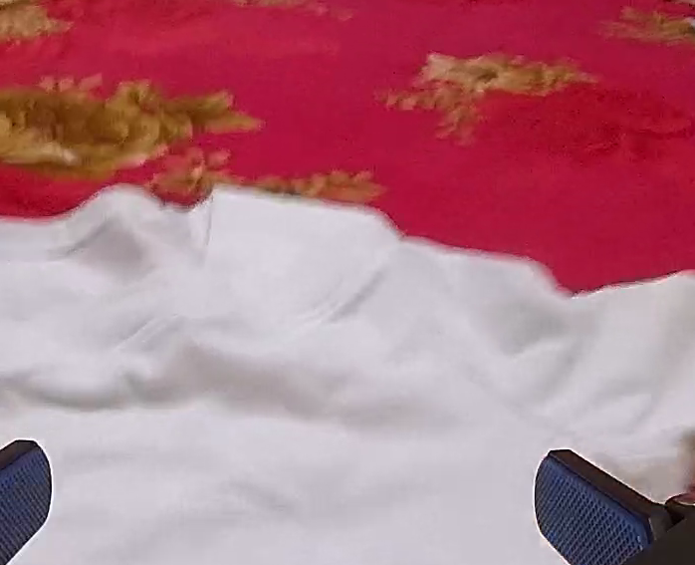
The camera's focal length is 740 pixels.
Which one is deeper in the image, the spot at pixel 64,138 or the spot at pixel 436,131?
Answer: The spot at pixel 436,131.
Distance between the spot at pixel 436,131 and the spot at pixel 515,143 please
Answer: Roughly 2.5 in.
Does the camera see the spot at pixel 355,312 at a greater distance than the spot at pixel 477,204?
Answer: No.
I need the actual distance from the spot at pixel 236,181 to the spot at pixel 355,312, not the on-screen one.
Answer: Roughly 6.7 in.
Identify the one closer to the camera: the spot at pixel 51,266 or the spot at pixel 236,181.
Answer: The spot at pixel 51,266.
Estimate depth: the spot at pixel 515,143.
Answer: Roughly 22.7 in.
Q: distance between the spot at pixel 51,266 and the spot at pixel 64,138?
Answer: Roughly 7.6 in.
